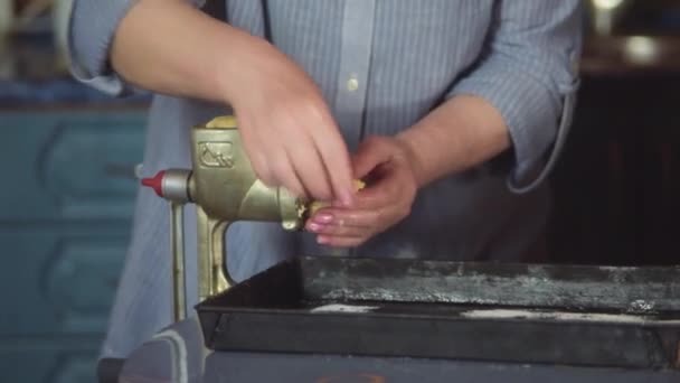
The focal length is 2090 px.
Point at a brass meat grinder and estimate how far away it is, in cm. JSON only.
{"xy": [218, 205], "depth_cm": 201.5}
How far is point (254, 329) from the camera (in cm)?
180.9
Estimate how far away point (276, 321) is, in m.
1.803
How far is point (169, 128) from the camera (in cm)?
245.9
